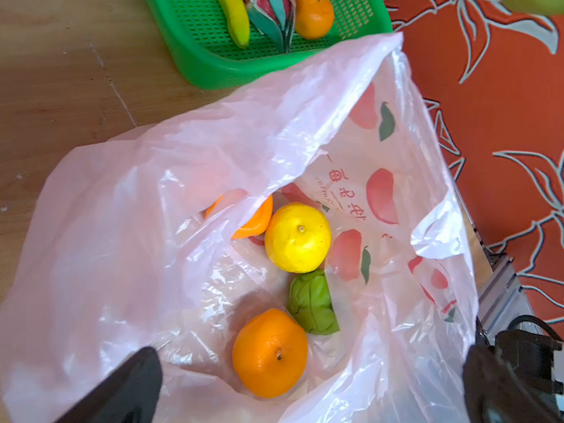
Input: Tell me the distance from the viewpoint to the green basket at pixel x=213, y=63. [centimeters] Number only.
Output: 30.4
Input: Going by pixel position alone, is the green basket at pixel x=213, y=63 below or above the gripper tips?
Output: above
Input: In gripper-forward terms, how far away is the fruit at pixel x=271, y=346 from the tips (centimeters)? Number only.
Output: 13.9
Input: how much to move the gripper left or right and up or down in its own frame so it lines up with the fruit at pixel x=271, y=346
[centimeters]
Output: left by 3.4 and down by 17.4
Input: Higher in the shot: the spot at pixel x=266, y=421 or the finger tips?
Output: the finger tips
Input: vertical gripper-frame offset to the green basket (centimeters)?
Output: up by 5.5
